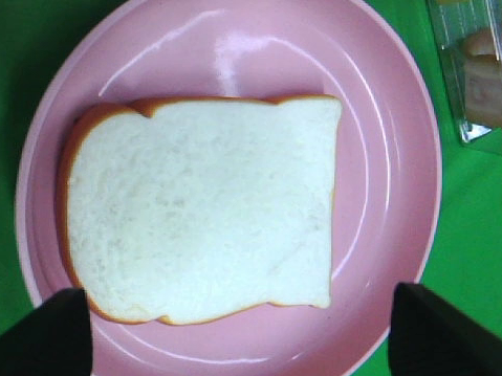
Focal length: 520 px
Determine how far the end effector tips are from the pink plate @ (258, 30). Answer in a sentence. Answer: The gap from the gripper tips to the pink plate @ (258, 30) is around 15.8 cm.
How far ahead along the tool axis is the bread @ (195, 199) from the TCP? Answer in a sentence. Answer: Along where the gripper points, the separation between its tips and the bread @ (195, 199) is 10.5 cm.
